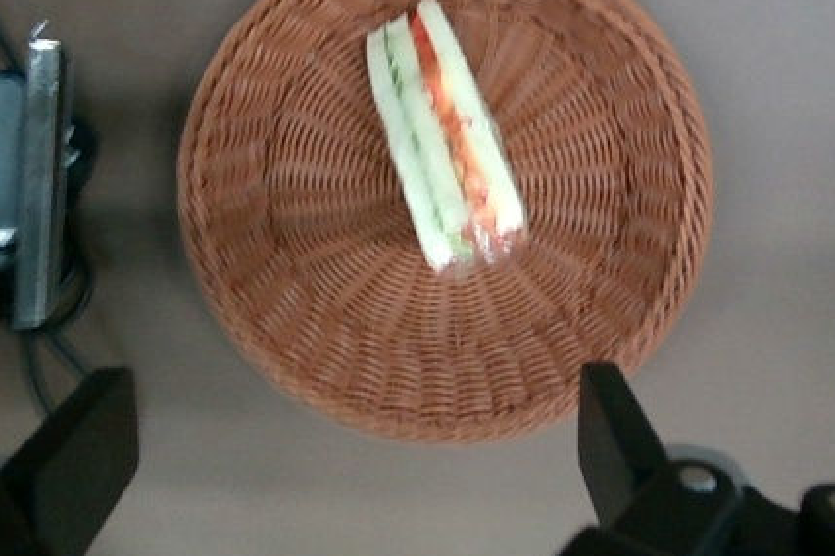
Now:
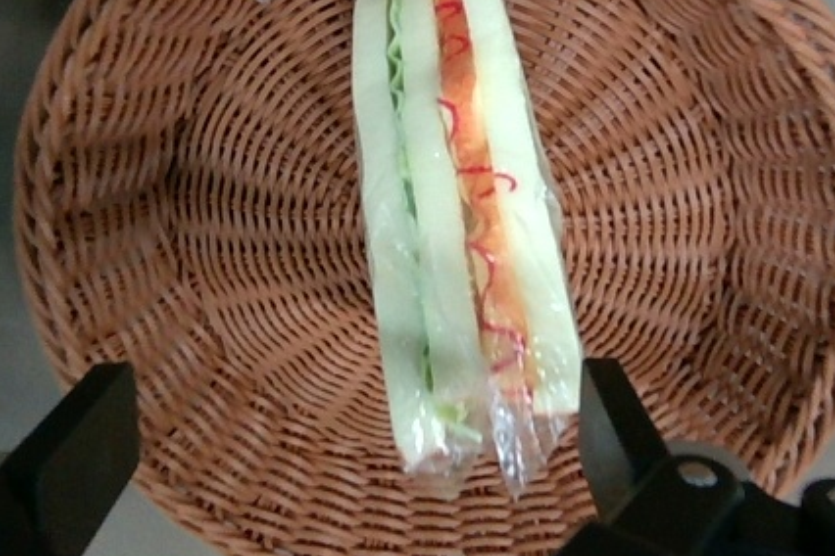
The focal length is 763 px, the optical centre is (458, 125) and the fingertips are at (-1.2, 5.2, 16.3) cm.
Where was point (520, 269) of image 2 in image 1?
[481, 161]
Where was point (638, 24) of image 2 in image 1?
[538, 31]
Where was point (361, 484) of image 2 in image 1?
[417, 371]
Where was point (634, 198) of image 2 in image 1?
[557, 140]
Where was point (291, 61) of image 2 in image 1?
[332, 90]
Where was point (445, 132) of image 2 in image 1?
[430, 104]
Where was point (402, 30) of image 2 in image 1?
[396, 56]
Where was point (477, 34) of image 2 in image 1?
[438, 48]
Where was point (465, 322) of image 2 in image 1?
[455, 194]
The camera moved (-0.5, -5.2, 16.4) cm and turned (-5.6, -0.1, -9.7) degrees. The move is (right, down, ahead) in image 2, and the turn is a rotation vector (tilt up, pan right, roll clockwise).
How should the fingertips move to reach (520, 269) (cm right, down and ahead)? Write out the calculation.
In image 1: (481, 161)
Lens distortion: small
With the camera's turn undone = (481, 161) rotated by (5.6, 0.1, 9.7) degrees = (482, 90)
Shift in y = 90 - 269 = -179 px
Pixels from centre = 90 - 125 = -35 px
Depth = (focal length * move down - pixels from centre * move ahead) / shift = (763 * (-5.2) - (-35) * 16.4) / (-179) = (-3967.6 - (-574)) / (-179) = -3393.6 / (-179) = 19.0 cm
Right of the camera = (x - centre x) * depth / focal length = (520 - 458) * 19.0 / 763 = 1.5 cm
Down from the camera = (y - centre y) * depth / focal length = (269 - 125) * 19.0 / 763 = 3.6 cm
From the fingertips = (right, down, depth) - fingertips = (1.5, 3.6, 19.0) - (-1.2, 5.2, 16.3) = (2.7, -1.6, 2.7) cm
If I closed now, would that point be between the fingertips? no
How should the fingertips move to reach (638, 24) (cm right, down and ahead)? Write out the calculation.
In image 1: (538, 31)
Lens distortion: small
With the camera's turn undone = (538, 31) rotated by (5.6, 0.1, 9.7) degrees = (562, -30)
Shift in x = 562 - 638 = -76 px
Pixels from centre = 562 - 458 = 104 px
Depth = (focal length * move right - pixels from centre * move ahead) / shift = (763 * (-0.5) - 104 * 16.4) / (-76) = (-381.5 - 1705.6) / (-76) = -2087.1 / (-76) = 27.5 cm
Right of the camera = (x - centre x) * depth / focal length = (638 - 458) * 27.5 / 763 = 6.5 cm
Down from the camera = (y - centre y) * depth / focal length = (24 - 125) * 27.5 / 763 = -3.6 cm
From the fingertips = (right, down, depth) - fingertips = (6.5, -3.6, 27.5) - (-1.2, 5.2, 16.3) = (7.7, -8.8, 11.2) cm
If I closed now, would that point be between the fingertips? no
